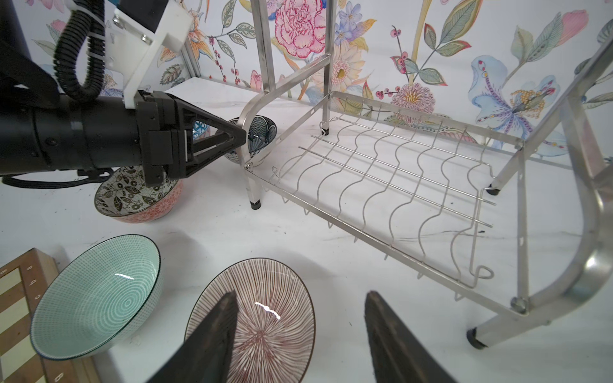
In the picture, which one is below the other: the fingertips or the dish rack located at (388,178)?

the fingertips

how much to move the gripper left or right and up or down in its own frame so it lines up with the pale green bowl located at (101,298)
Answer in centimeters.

left 22.9 centimeters / down 14.1 centimeters

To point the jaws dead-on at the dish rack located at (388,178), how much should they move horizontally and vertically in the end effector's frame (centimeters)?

right 16.3 centimeters / down 7.8 centimeters

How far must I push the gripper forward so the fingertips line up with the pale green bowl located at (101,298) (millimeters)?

~107 millimeters

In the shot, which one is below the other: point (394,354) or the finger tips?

point (394,354)

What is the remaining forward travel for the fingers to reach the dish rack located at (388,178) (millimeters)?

~275 millimeters

